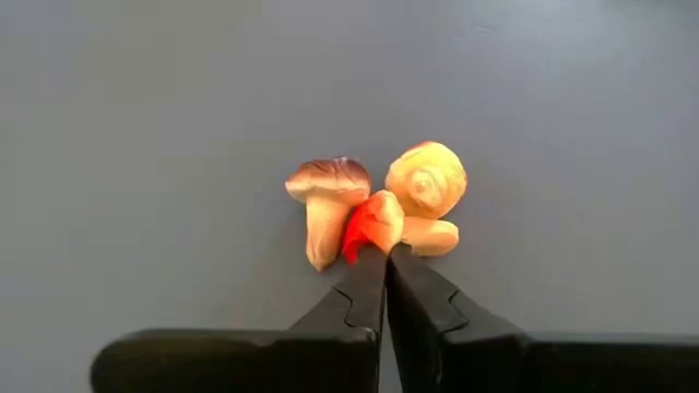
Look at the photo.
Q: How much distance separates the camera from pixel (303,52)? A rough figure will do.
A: Approx. 7 inches.
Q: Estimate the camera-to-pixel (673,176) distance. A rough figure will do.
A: Approx. 5 inches.
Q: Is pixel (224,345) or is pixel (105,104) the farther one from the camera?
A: Pixel (105,104).
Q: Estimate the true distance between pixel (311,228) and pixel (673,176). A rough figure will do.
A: Approx. 6 inches.
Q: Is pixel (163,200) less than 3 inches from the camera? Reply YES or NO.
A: NO.
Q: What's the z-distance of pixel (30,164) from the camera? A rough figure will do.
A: Approx. 6 inches.
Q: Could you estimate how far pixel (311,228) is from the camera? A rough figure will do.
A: Approx. 4 inches.
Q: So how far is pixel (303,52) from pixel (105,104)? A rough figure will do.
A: Approx. 4 inches.
